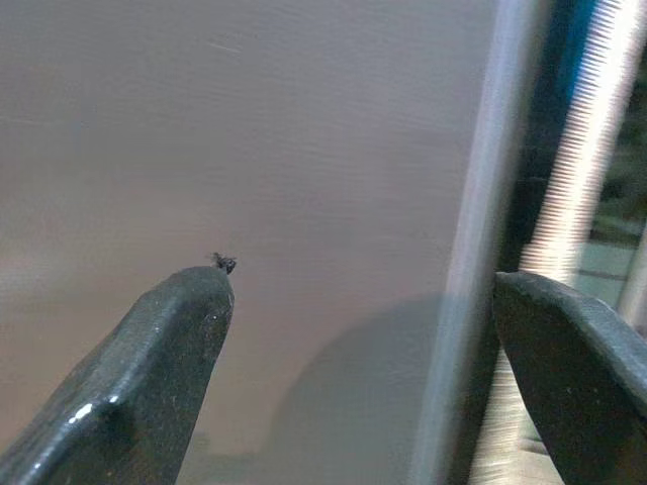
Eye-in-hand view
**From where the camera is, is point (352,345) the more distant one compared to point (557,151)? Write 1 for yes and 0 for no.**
1

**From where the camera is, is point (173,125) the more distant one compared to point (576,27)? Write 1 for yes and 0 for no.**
1

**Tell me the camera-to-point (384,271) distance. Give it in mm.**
153

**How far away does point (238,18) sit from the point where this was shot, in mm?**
138

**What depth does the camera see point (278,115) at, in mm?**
145

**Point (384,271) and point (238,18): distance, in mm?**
102

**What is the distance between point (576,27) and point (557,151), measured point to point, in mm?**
36

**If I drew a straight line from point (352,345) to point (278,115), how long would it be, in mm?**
92

